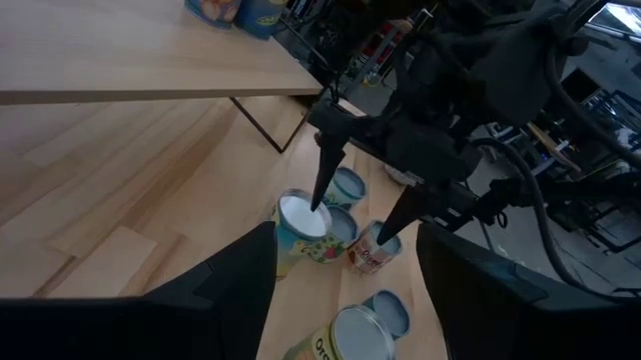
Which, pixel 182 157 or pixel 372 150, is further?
pixel 182 157

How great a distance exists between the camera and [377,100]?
3.584 m

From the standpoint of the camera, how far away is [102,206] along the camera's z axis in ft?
1.119

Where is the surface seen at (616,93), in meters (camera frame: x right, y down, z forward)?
(3.715, -1.130, 4.053)

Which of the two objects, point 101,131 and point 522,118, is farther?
point 101,131

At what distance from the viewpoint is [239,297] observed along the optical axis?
69 mm

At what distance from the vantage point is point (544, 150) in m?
3.942

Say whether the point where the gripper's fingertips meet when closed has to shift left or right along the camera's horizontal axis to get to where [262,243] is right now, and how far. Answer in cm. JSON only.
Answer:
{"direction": "left", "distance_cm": 2.6}

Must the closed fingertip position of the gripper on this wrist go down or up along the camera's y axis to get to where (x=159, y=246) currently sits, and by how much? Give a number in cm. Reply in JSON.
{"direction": "down", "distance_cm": 5.0}

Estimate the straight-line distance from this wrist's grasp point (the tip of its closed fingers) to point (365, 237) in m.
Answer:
0.387

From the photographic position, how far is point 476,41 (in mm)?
237

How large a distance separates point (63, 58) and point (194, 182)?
212 mm

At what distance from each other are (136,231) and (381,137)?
0.273 meters

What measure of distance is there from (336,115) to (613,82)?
5444 mm

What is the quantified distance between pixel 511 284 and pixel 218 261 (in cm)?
6.3

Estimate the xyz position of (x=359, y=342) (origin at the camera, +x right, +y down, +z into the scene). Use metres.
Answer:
(0.032, 0.142, 0.287)

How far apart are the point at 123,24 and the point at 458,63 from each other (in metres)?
0.320

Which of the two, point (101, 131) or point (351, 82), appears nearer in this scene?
point (101, 131)

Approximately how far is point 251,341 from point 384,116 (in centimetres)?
26.1

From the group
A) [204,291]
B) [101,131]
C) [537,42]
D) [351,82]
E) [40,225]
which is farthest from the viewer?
[351,82]

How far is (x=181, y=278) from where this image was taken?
6.6 cm

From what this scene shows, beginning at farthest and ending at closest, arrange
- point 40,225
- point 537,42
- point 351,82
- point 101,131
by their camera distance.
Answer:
point 351,82 → point 101,131 → point 40,225 → point 537,42

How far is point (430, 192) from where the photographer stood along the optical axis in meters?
0.322

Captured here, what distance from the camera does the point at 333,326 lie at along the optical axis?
0.286 meters

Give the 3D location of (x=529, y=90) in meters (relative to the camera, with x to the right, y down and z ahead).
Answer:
(0.145, -0.065, 0.225)

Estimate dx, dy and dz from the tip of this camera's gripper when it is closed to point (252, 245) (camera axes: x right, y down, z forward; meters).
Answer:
(-0.028, -0.003, -0.027)

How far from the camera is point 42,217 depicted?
0.301 meters
